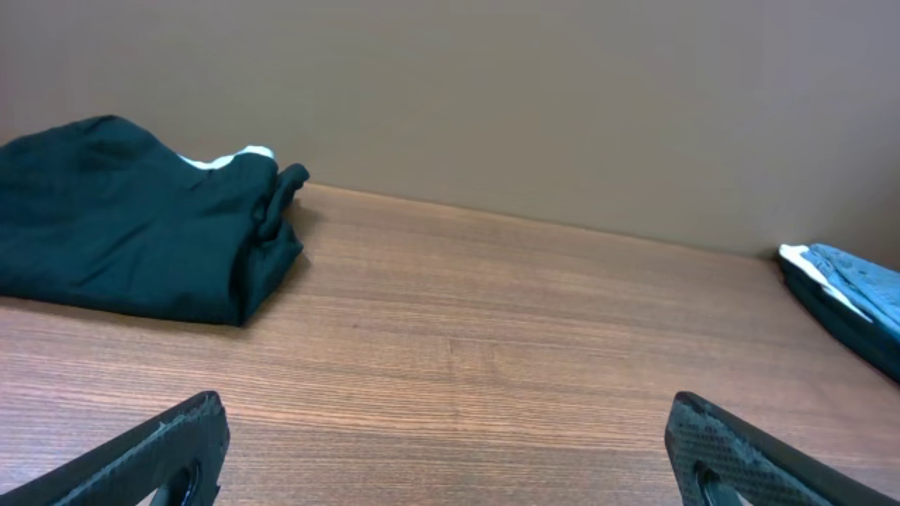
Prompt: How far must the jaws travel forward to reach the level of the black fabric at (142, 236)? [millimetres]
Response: 249

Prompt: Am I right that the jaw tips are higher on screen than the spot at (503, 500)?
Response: yes

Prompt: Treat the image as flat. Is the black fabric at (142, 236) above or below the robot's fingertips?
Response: above

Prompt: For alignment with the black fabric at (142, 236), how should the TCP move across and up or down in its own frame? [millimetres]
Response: 238 left / 70 down

